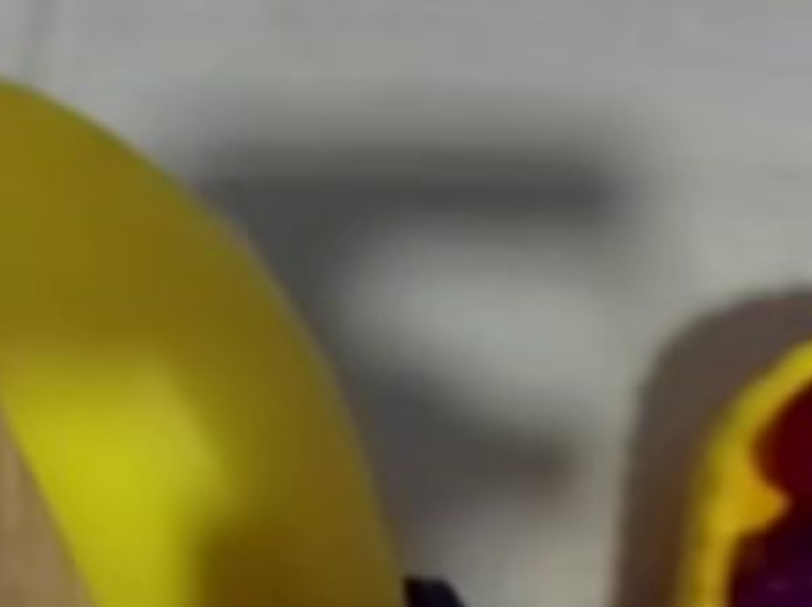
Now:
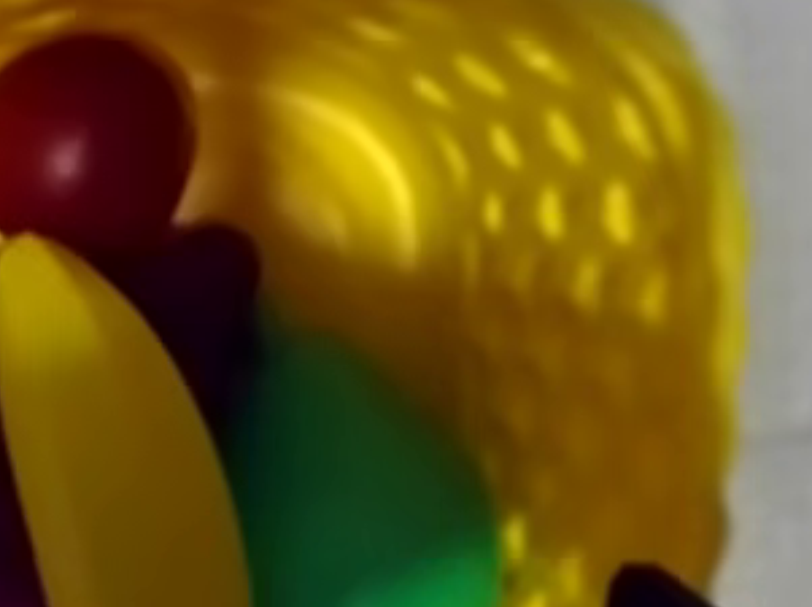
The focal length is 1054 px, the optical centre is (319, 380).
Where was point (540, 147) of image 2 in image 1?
out of view
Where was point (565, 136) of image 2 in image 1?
out of view
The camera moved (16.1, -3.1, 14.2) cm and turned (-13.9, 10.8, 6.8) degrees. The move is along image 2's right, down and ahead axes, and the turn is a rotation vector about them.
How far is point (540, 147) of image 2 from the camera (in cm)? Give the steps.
Match in image 1: out of view, so can't triangulate
Depth by eye ≈ 19.8 cm
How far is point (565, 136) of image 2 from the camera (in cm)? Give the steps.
Match in image 1: out of view, so can't triangulate
Depth by eye ≈ 18.9 cm
